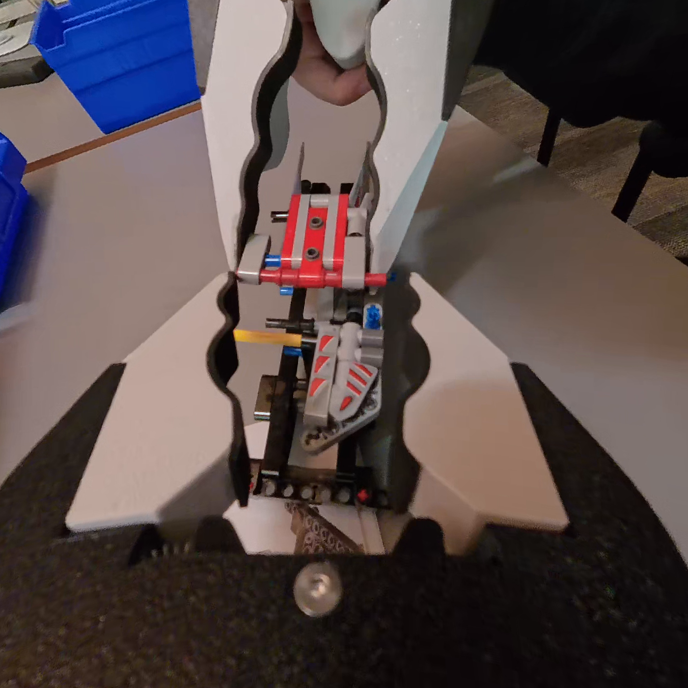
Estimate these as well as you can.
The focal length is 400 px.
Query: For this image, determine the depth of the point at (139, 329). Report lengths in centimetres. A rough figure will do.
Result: ~26 cm
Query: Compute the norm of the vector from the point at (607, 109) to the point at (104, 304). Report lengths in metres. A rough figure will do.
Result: ~0.37 m
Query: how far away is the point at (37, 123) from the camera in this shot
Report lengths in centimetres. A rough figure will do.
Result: ~50 cm
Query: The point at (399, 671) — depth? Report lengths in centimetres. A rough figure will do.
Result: ~5 cm
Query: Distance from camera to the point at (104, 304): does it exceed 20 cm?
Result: yes
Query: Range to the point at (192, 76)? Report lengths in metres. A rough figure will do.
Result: ~0.43 m
